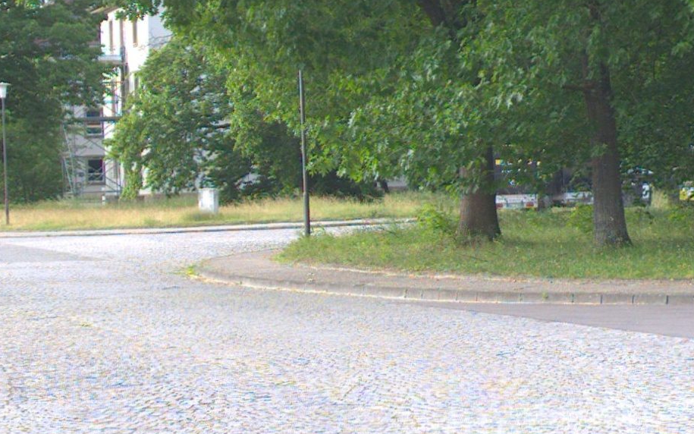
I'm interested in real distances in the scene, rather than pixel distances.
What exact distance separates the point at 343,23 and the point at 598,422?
29375 millimetres

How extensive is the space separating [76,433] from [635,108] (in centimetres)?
2233

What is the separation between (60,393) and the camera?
20.2 metres

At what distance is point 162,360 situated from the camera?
22682 millimetres

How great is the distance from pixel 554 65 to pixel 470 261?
15.8 feet

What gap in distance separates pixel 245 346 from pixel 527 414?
25.9 ft

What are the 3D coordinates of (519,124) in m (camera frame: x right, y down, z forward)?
(2.67, -1.41, 40.22)

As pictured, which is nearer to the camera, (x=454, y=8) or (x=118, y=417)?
(x=118, y=417)

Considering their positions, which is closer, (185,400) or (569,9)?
(185,400)

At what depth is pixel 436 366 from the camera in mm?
20252

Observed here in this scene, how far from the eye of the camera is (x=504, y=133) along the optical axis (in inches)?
1442

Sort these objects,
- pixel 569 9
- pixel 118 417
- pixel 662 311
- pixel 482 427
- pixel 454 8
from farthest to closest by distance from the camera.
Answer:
pixel 454 8, pixel 569 9, pixel 662 311, pixel 118 417, pixel 482 427

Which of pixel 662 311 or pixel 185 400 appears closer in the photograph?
pixel 185 400

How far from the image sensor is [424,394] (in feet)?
58.7

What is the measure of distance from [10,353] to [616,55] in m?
12.9

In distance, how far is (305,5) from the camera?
40.1 m

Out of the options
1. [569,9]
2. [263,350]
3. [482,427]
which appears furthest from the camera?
[569,9]

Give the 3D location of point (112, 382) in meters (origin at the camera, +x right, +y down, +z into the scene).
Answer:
(-1.84, 1.29, 20.45)

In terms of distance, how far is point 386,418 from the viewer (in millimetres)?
16399

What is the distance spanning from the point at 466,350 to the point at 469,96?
16.4m

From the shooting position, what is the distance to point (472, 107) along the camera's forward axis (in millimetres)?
35883

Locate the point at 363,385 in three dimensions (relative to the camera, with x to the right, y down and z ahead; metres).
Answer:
(0.12, 1.21, 18.74)

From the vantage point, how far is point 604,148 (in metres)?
43.4
